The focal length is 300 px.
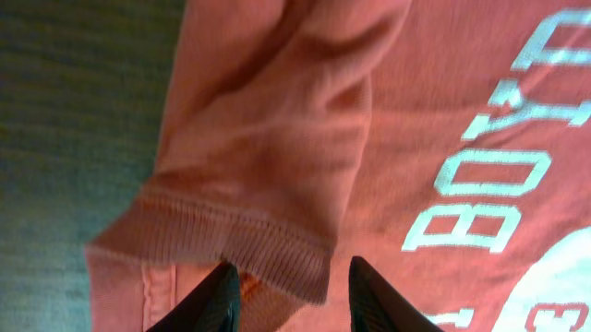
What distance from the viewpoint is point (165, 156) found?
0.282 ft

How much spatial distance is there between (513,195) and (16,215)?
0.175 meters

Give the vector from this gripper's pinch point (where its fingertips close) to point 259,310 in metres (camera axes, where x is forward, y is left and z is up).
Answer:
(0.013, 0.013, -0.019)

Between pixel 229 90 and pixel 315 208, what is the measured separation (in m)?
0.043

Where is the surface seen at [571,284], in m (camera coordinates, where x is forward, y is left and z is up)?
(0.126, -0.117, -0.050)

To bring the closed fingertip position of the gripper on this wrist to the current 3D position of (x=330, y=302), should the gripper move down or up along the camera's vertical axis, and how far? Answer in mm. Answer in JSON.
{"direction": "down", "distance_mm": 20}

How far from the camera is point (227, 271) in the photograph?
0.270 feet

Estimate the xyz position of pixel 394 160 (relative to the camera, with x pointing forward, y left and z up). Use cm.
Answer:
(10.4, -3.4, 0.2)

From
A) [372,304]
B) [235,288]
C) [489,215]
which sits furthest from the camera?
[489,215]

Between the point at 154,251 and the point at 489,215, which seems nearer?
the point at 154,251

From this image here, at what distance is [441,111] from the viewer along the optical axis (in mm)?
101

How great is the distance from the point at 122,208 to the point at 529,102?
0.473ft

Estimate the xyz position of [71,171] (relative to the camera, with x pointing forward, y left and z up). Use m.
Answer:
(0.096, 0.073, -0.002)

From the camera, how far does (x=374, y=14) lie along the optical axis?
3.41 inches

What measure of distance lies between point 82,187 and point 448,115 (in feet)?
0.408

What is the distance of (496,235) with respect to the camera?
116mm

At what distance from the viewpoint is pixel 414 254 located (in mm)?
115

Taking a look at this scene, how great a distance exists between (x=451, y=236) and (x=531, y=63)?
0.066 metres

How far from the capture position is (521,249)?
0.119 meters

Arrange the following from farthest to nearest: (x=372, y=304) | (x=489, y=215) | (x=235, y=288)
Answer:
(x=489, y=215), (x=235, y=288), (x=372, y=304)

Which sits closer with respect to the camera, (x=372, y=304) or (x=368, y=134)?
(x=372, y=304)

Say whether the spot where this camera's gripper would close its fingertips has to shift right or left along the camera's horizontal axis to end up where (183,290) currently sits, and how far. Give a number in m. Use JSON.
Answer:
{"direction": "left", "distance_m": 0.039}

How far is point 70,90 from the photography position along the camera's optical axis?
0.294 ft

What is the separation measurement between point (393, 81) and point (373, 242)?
2.28 inches

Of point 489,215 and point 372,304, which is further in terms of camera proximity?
point 489,215

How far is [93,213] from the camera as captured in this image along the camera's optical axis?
0.329ft

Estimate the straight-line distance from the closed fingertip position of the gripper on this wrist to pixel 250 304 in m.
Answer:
0.025
